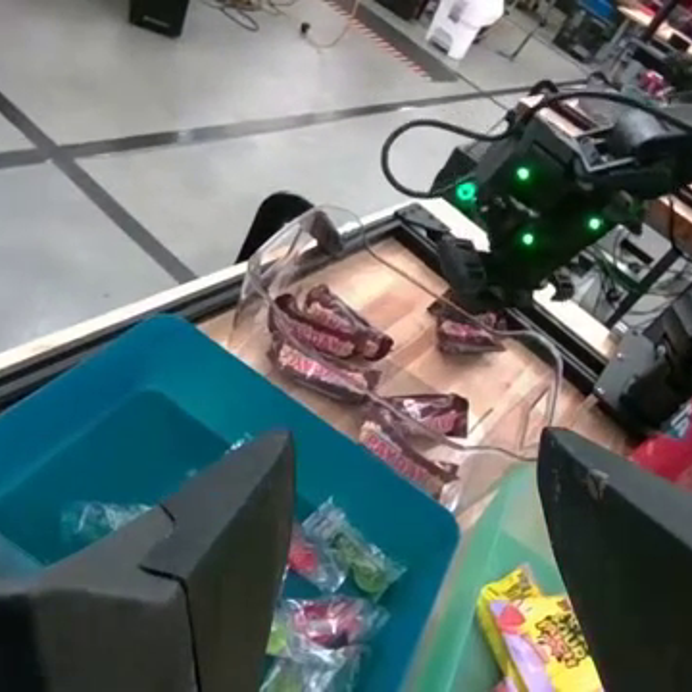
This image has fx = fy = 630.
Right now, the brown Payday candy bar at (345,383) is 0.425 meters from the gripper tips.
